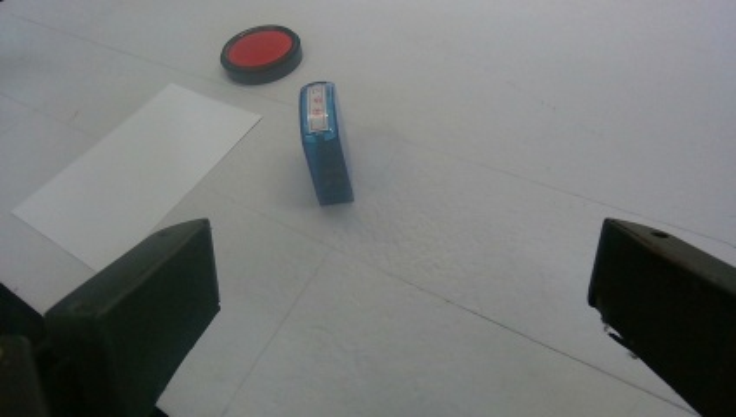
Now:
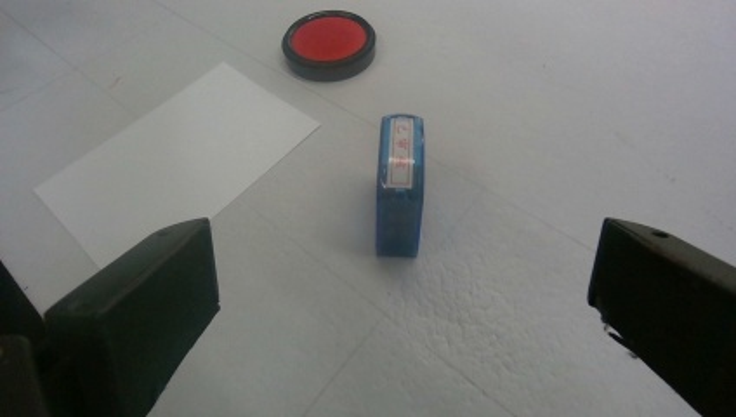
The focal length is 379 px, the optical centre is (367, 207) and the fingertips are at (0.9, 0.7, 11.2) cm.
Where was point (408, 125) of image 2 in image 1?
[321, 88]
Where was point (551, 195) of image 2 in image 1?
[459, 136]
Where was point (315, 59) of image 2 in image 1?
[249, 66]
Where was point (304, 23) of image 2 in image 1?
[238, 40]
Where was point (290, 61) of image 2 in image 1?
[229, 72]
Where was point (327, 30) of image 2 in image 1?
[257, 42]
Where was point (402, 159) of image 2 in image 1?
[318, 111]
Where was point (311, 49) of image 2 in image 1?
[245, 58]
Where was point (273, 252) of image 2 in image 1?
[232, 220]
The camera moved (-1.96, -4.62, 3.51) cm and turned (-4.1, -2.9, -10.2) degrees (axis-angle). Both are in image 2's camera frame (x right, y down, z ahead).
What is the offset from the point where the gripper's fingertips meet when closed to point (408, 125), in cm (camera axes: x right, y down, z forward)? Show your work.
In image 1: (321, 88)
Lens distortion: small
Corrected for the turn = (321, 88) rotated by (4.1, 2.9, 10.2) degrees = (364, 53)
Shift in y = 53 - 125 = -72 px
Pixels from centre = 53 - 207 = -154 px
Depth = (focal length · move down - pixels from centre · move ahead) / shift = (379 · (-4.62) - (-154) · 3.51) / (-72) = (-1750.98 - (-540.54)) / (-72) = -1210.44 / (-72) = 16.8 cm
Right of the camera = (x - centre x) · depth / focal length = (408 - 367) · 16.8 / 379 = 1.8 cm
Down from the camera = (y - centre y) · depth / focal length = (125 - 207) · 16.8 / 379 = -3.6 cm
From the fingertips = (right, down, depth) - fingertips = (1.8, -3.6, 16.8) - (0.9, 0.7, 11.2) = (0.9, -4.3, 5.6) cm
Between the fingers? no
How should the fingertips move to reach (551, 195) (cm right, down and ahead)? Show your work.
In image 1: (459, 136)
Lens distortion: small
Corrected for the turn = (459, 136) rotated by (4.1, 2.9, 10.2) degrees = (495, 126)
Shift in y = 126 - 195 = -69 px
Pixels from centre = 126 - 207 = -81 px
Depth = (focal length · move down - pixels from centre · move ahead) / shift = (379 · (-4.62) - (-81) · 3.51) / (-69) = (-1750.98 - (-284.31)) / (-69) = -1466.67 / (-69) = 21.3 cm
Right of the camera = (x - centre x) · depth / focal length = (551 - 367) · 21.3 / 379 = 10.3 cm
Down from the camera = (y - centre y) · depth / focal length = (195 - 207) · 21.3 / 379 = -0.7 cm
From the fingertips = (right, down, depth) - fingertips = (10.3, -0.7, 21.3) - (0.9, 0.7, 11.2) = (9.4, -1.4, 10.1) cm
Between the fingers? no
